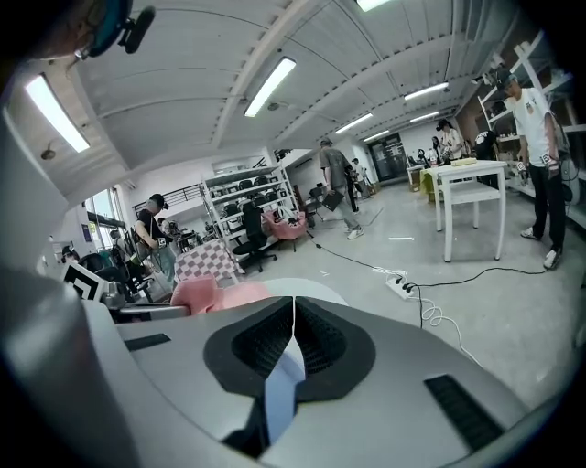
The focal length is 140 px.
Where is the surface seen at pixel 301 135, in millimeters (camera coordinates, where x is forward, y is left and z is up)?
(3962, -220, 3009)

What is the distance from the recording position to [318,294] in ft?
1.064

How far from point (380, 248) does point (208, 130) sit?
3729 millimetres

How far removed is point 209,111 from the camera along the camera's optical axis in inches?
69.81

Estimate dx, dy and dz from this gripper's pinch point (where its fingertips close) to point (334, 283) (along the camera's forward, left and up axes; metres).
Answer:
(1.191, -0.403, -0.494)

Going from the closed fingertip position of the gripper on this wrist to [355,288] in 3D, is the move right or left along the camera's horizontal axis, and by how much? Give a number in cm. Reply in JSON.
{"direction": "right", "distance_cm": 55.2}

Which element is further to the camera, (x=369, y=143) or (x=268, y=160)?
(x=369, y=143)

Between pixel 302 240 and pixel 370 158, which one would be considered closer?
pixel 302 240

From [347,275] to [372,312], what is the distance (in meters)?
0.527

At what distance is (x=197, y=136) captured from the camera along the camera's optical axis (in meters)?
2.252

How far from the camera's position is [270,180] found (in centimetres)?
337.3

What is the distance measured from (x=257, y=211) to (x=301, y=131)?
307.5 centimetres

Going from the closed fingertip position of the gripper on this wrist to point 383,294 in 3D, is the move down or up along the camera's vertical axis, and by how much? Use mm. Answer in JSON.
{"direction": "down", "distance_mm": 470}

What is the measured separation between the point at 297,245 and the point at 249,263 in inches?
38.64

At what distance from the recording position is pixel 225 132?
2541 millimetres

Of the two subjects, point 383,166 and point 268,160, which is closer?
point 268,160

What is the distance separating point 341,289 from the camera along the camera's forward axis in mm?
1189

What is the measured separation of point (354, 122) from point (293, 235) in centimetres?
367.3

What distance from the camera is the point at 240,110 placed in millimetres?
2061

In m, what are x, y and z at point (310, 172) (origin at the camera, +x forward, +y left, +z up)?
(5.254, -0.635, 2.261)

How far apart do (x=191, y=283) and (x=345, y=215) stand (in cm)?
222.1

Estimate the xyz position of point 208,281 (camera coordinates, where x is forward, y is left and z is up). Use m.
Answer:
(0.203, 0.145, -0.088)

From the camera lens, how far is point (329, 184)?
2.026 m

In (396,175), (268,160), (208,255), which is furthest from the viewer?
(396,175)

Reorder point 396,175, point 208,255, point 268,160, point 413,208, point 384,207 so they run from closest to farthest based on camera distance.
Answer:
point 208,255 → point 413,208 → point 384,207 → point 268,160 → point 396,175

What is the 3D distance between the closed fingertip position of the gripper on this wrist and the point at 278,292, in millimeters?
318

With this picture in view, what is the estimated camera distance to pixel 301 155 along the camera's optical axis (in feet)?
16.376
